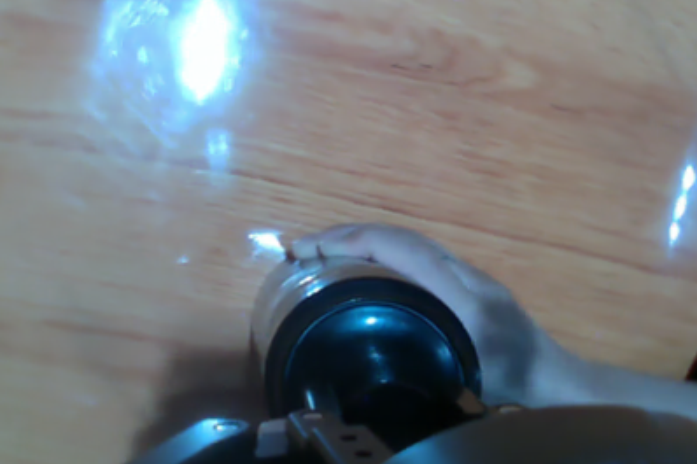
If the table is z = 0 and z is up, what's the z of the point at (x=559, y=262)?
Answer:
0 millimeters
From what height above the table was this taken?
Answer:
342 millimeters
